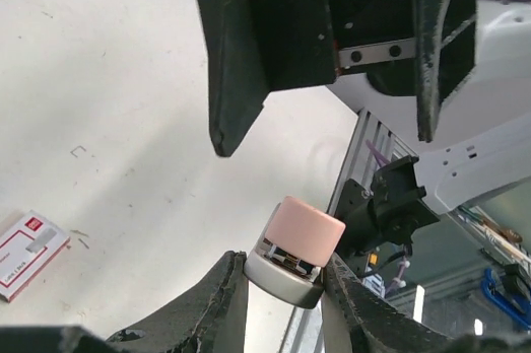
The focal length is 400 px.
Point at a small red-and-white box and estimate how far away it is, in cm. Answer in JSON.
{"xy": [30, 243], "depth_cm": 32.1}
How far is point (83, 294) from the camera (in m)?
0.340
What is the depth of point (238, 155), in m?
0.520
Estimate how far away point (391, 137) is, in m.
0.789
